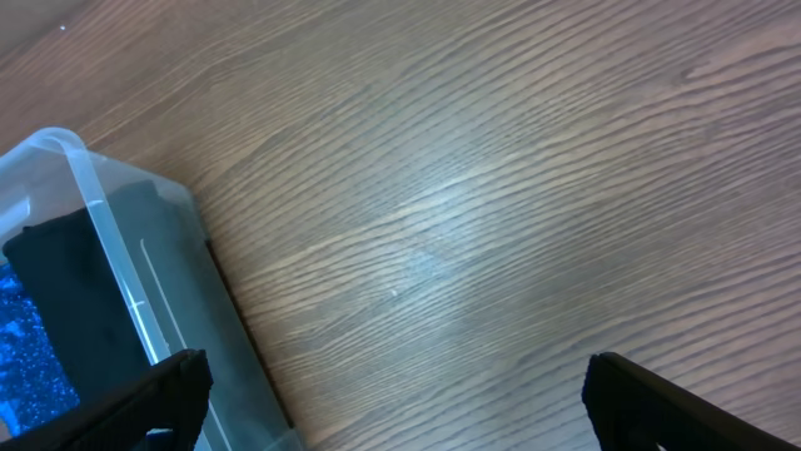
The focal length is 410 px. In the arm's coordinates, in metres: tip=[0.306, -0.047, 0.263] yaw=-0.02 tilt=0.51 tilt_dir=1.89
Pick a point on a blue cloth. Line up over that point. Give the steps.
Blue cloth: pixel (38, 392)
Where the gripper would land: (453, 277)
Gap right in the image ≈ -0.376 m
Gap up in the image ≈ -0.110 m
Image right, in the arm's axes = (cos(yaw), sin(yaw)) = (cos(-0.02), sin(-0.02)) = (1.000, -0.020)
Image up, in the arm's axes = (-sin(yaw), cos(yaw)) = (0.020, 1.000)
Move = gap right × image right + gap up × image up = -0.376 × (1.000, -0.020) + (-0.110) × (0.020, 1.000) = (-0.378, -0.102) m
Goal = tip + move = (0.306, -0.047) + (-0.378, -0.102) = (-0.072, -0.149) m
Distance to move = √((-0.378)² + (-0.102)²) = 0.392 m
Lined up to begin with (within 0.02 m)? 0.392 ≥ 0.02, so no
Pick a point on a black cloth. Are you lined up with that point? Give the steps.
Black cloth: pixel (54, 252)
Where the gripper would land: (453, 277)
Gap right in the image ≈ -0.330 m
Gap up in the image ≈ 0.020 m
Image right, in the arm's axes = (cos(yaw), sin(yaw)) = (cos(-0.02), sin(-0.02)) = (1.000, -0.020)
Image up, in the arm's axes = (-sin(yaw), cos(yaw)) = (0.020, 1.000)
Move = gap right × image right + gap up × image up = -0.330 × (1.000, -0.020) + 0.020 × (0.020, 1.000) = (-0.330, 0.027) m
Goal = tip + move = (0.306, -0.047) + (-0.330, 0.027) = (-0.024, -0.020) m
Distance to move = √((-0.330)² + 0.027²) = 0.331 m
Lined up (within 0.02 m)? 0.331 ≥ 0.02, so no
